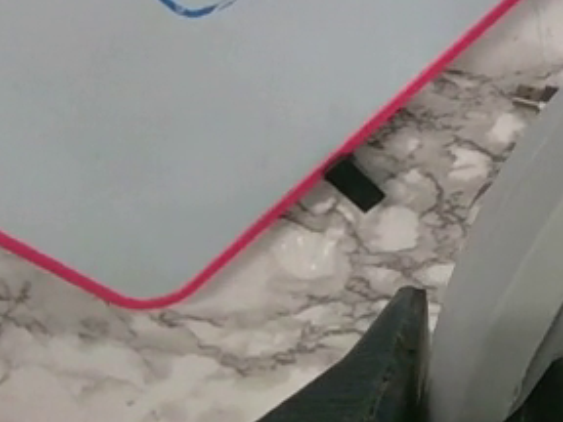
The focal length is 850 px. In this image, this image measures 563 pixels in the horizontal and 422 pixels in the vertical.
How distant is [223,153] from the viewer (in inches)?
14.44

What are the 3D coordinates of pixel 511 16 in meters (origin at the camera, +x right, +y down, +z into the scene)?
(0.104, -0.090, 0.377)

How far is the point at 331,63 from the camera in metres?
0.352

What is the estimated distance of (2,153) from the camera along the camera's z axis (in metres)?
0.348

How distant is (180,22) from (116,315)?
16.8 cm

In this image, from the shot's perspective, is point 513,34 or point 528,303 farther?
point 513,34

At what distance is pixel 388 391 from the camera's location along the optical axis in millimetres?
98

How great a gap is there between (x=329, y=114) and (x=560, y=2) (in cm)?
11.8

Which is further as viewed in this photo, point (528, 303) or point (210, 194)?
point (210, 194)

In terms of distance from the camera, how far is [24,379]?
45.8 centimetres

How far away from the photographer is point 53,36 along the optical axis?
32.6cm

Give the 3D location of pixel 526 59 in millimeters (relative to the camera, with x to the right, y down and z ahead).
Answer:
(111, -70, 374)

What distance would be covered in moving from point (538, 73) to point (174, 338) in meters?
0.214

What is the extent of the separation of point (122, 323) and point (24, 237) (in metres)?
0.086

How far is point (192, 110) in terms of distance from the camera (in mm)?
353

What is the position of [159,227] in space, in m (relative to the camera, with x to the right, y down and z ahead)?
(-0.048, 0.007, 0.381)

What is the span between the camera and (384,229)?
39.7cm

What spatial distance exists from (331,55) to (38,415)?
0.772 feet

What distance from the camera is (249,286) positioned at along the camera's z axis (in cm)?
41.9

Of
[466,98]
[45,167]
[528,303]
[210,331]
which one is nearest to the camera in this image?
[528,303]

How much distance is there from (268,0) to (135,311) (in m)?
0.177

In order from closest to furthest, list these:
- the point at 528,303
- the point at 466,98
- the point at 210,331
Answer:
the point at 528,303 < the point at 466,98 < the point at 210,331

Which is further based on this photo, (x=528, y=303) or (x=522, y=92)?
(x=522, y=92)
